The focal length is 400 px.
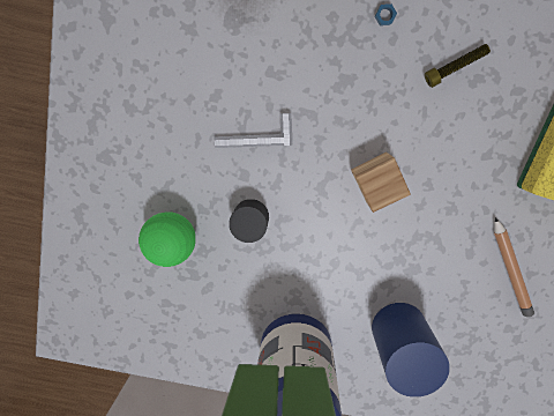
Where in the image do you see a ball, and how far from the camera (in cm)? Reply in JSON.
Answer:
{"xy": [166, 239], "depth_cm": 29.9}

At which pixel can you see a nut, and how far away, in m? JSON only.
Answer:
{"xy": [391, 12], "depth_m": 0.283}

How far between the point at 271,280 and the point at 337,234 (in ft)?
0.229

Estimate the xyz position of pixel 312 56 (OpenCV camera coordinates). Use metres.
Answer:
(0.026, -0.112, 0.298)

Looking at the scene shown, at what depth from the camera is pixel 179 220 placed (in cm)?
31.0

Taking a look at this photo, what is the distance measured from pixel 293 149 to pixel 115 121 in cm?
14.0

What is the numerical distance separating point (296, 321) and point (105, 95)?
0.236m

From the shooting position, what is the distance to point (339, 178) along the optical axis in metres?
0.322

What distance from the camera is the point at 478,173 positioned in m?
0.315

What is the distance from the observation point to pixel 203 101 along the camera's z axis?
31.1cm

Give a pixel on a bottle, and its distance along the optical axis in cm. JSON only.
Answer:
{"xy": [299, 349], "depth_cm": 30.6}

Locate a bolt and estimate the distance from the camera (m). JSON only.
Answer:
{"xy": [456, 65], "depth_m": 0.286}

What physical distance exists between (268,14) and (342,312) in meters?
0.248

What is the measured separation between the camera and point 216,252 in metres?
0.344

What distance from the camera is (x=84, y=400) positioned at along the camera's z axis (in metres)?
1.416

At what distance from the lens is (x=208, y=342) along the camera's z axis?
36.8 cm

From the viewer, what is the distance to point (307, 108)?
308 millimetres

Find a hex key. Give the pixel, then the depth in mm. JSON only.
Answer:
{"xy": [260, 139], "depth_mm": 309}

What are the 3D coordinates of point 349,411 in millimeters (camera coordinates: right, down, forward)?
(69, 194, 382)

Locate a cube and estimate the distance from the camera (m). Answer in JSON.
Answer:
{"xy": [381, 182], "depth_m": 0.290}
